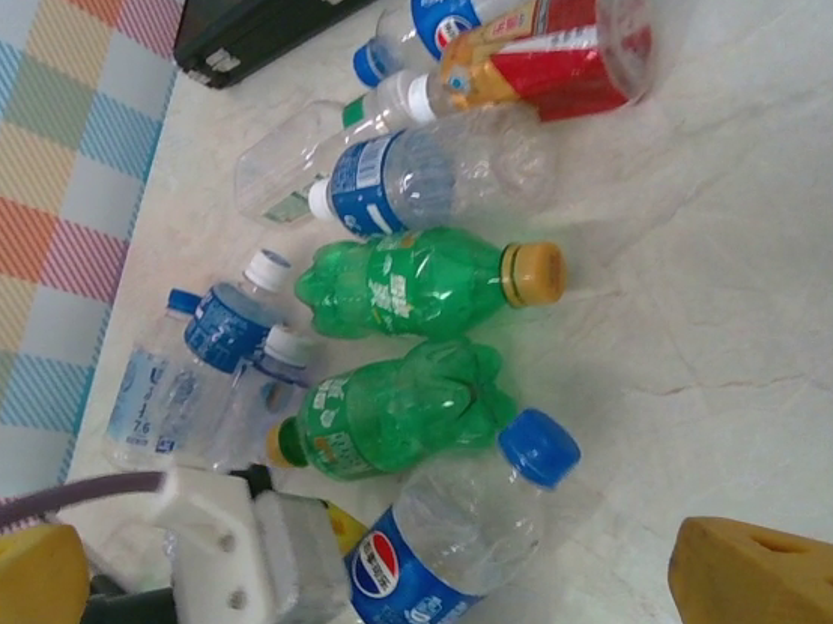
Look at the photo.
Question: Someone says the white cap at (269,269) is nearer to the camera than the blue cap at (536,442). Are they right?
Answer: no

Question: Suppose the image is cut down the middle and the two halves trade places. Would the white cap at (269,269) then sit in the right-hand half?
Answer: yes

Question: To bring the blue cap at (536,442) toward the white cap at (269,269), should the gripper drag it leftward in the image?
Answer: yes

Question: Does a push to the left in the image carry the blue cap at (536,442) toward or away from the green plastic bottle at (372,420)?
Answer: toward

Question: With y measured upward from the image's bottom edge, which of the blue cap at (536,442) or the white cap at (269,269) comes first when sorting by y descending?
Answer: the white cap

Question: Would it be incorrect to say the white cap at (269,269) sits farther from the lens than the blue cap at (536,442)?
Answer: no

